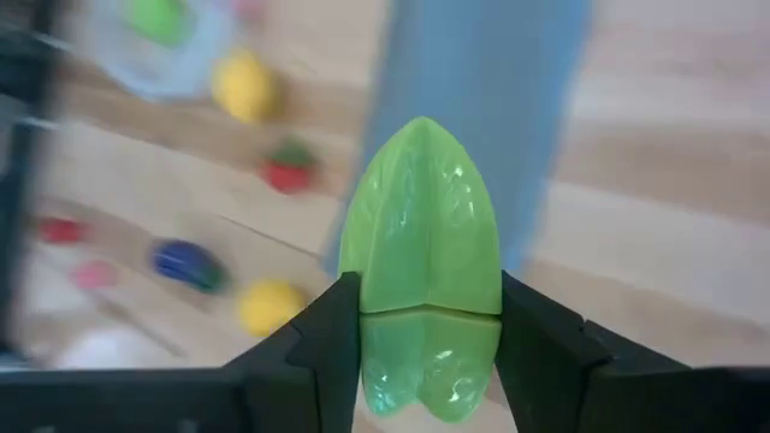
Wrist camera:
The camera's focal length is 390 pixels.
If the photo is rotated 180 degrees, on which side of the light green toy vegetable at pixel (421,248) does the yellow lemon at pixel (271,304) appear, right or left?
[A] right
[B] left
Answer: A
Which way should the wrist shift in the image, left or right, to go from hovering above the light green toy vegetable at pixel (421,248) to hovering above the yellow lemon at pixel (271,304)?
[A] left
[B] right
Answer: A
